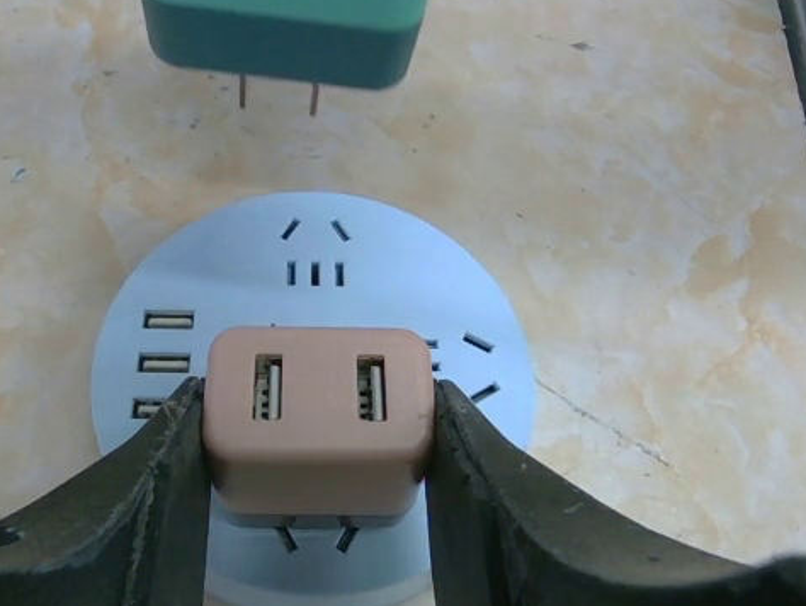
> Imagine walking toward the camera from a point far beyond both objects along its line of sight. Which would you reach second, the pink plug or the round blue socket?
the pink plug
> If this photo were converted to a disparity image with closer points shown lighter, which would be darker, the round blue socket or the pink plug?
the round blue socket
